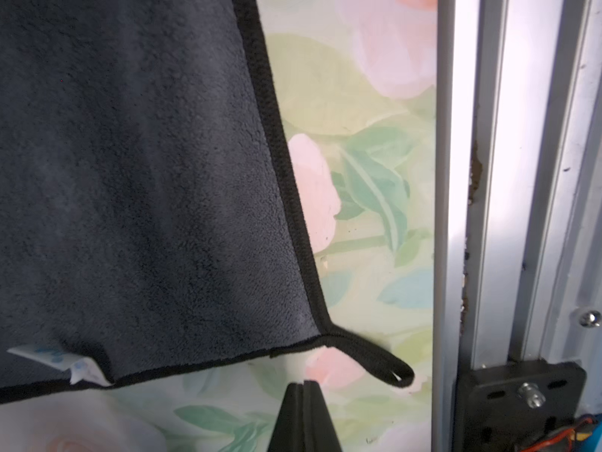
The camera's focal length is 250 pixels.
**For this image, determine the depth of the white label near <63, 359>. (Unit: centimeters) Round it.**
14

**Please give distance of the white label near <63, 359> from the surface at <265, 164>. (Unit: centimeters) Round it.**
15

**How far does the surface at <207, 120> lie from the point of view of this shot in centimeters? Round it.**
10

**the depth at the surface at <371, 272> in centimeters? Round it.**
13

